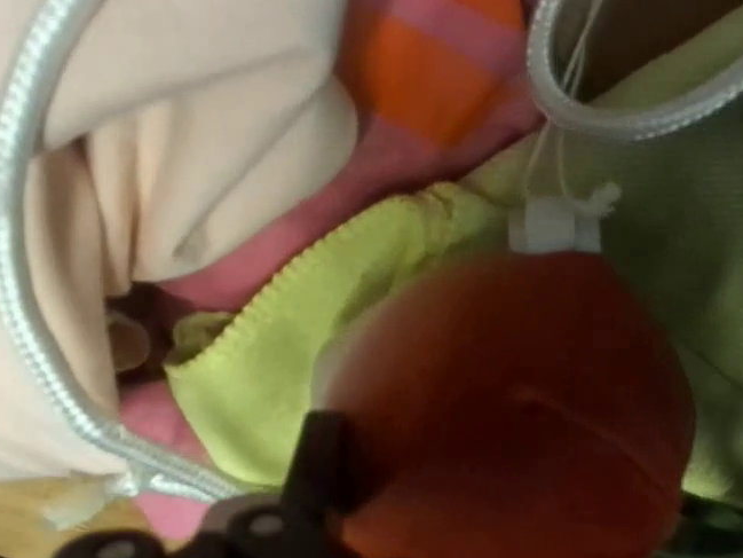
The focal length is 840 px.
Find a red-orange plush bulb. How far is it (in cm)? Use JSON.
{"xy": [508, 387], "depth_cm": 14.1}
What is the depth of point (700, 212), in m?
0.18
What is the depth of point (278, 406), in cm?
19.6
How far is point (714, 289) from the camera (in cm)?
18.1
